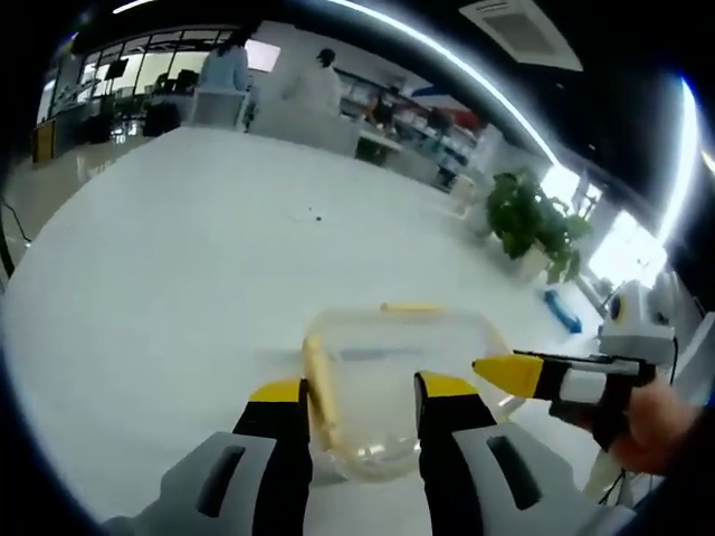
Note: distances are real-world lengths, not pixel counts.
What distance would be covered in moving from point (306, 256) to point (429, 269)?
21.6cm

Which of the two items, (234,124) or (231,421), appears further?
(234,124)

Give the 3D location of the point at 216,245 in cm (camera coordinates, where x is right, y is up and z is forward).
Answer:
(-17.9, 2.8, 24.6)

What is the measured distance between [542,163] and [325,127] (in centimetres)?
591.2

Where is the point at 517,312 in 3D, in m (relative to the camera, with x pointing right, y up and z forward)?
(0.332, -0.094, 0.429)

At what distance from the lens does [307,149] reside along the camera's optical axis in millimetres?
797

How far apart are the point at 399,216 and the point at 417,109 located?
465.1 cm

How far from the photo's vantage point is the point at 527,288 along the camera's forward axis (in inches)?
22.72

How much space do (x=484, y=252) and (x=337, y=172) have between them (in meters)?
0.496

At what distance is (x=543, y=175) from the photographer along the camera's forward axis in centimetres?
419.0

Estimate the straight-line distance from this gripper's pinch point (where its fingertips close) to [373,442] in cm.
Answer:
8.0

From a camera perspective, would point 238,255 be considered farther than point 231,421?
Yes

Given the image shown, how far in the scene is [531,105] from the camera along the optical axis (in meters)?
2.807

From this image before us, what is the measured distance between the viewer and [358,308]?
0.859 ft

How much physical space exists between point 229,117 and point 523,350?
202.4cm

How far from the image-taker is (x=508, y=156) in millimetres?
4653

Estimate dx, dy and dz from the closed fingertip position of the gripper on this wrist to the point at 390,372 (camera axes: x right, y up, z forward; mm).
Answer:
(25, -39, 67)

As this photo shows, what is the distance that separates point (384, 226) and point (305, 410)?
0.423 meters

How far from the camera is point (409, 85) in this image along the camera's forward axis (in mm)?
3736

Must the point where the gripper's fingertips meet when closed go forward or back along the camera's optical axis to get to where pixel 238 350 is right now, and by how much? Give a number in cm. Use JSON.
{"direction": "forward", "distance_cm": 4.3}

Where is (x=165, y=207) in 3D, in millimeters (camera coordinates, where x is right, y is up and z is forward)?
(-296, 92, 252)

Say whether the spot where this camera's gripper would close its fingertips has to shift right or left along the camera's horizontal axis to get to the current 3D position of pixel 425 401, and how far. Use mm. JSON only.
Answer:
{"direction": "right", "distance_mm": 26}

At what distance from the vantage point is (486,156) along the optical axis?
16.025 ft

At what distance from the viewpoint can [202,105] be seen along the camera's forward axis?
1.051m

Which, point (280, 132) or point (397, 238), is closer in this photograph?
point (397, 238)

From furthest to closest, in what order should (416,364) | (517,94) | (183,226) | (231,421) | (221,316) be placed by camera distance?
(517,94), (183,226), (416,364), (221,316), (231,421)

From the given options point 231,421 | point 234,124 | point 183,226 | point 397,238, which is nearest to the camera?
point 231,421
